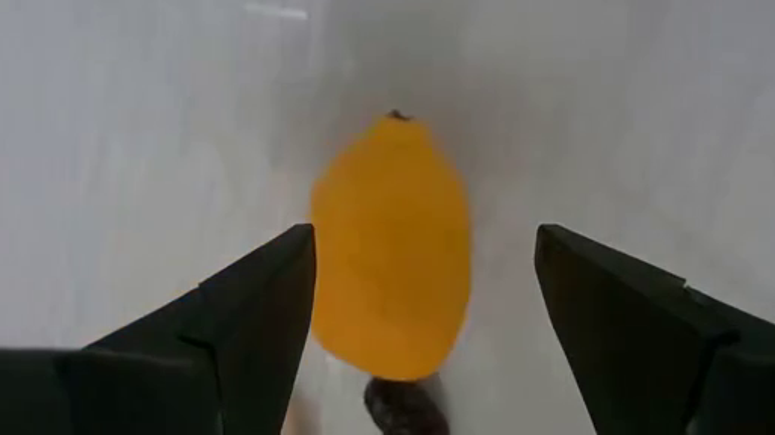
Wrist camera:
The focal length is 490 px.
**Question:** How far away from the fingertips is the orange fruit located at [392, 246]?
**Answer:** 0.012 m

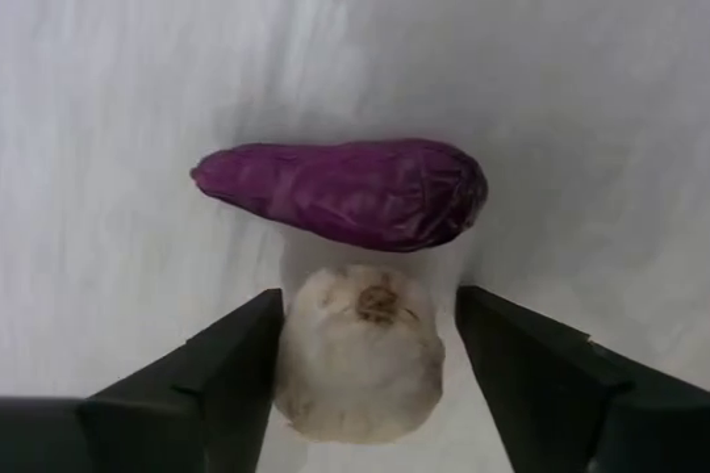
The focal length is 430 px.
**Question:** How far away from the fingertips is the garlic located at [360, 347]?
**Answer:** 0.029 m

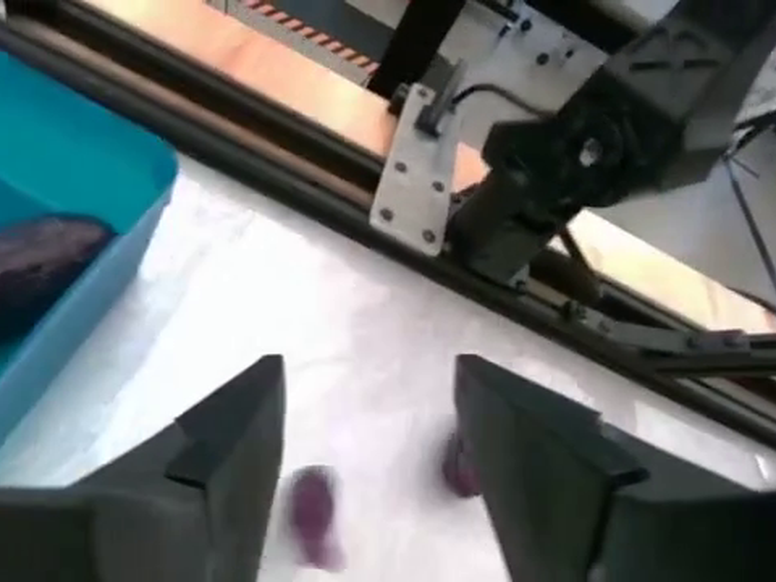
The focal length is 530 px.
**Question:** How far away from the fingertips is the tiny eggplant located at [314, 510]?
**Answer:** 0.132 m

